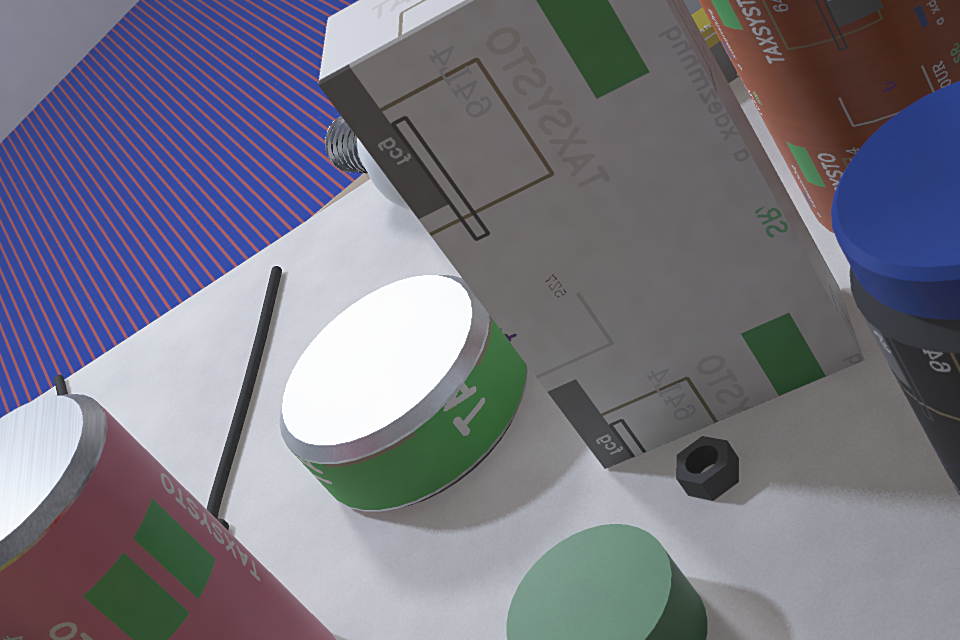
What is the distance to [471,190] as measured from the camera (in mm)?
386

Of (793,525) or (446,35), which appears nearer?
(446,35)

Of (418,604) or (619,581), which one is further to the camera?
(418,604)

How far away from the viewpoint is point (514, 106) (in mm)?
371

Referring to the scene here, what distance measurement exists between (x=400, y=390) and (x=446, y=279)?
0.052m

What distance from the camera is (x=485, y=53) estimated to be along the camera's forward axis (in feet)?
1.185

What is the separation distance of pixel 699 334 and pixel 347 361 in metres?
0.140

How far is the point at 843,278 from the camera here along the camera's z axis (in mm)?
456

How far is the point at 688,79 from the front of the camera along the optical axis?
14.44 inches

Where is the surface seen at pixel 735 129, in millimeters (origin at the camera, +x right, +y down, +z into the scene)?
(66, -49, 376)

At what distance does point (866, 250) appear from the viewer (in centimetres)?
29.6

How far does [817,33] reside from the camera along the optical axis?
1.300 ft

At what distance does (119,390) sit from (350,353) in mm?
191

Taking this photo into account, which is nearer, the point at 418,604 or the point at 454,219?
the point at 454,219

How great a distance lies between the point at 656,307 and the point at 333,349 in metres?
0.147

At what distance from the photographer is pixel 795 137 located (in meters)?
0.434

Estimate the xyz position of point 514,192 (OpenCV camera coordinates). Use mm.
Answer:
(9, -34, 387)

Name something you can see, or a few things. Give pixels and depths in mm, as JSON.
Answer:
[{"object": "box", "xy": [596, 203], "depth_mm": 390}]
